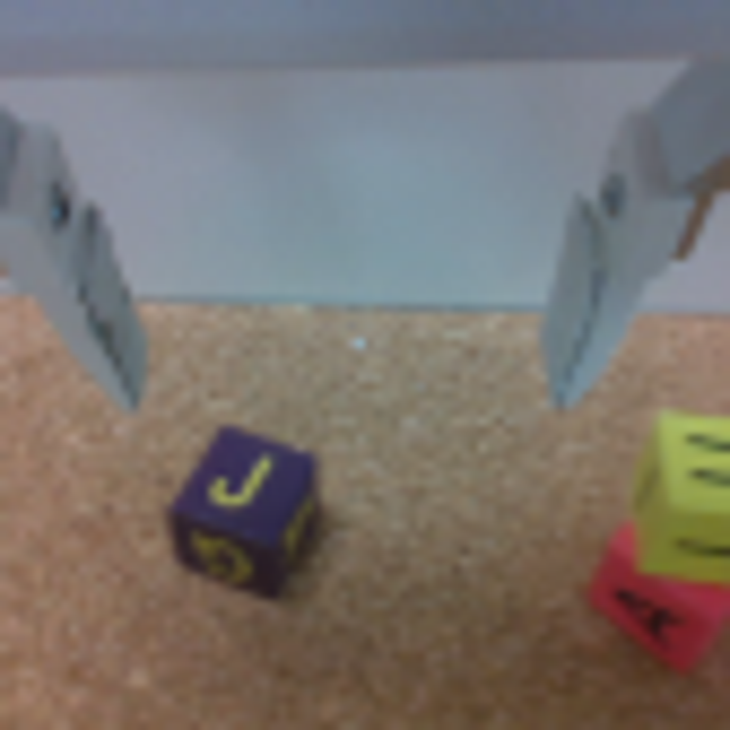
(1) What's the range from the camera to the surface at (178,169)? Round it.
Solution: Approximately 0.35 metres
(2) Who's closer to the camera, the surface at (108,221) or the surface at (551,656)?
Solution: The surface at (551,656)
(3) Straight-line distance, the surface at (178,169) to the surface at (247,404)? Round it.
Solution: Approximately 0.09 metres
